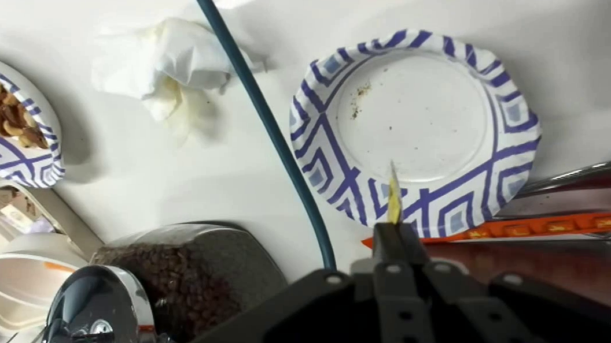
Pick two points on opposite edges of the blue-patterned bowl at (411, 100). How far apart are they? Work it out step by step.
True size ≈ 14.4 cm
Edges: (292, 101), (532, 163)
Size in the image = √((532 - 292)² + (163 - 101)²) = 248 px
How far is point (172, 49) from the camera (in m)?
0.270
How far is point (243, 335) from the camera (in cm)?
9.7
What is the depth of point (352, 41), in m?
0.264
